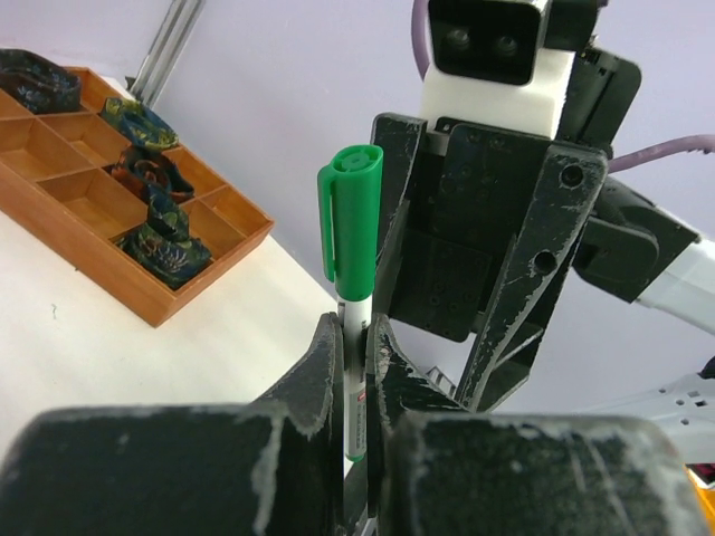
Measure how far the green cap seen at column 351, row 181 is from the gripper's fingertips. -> 6.7 cm
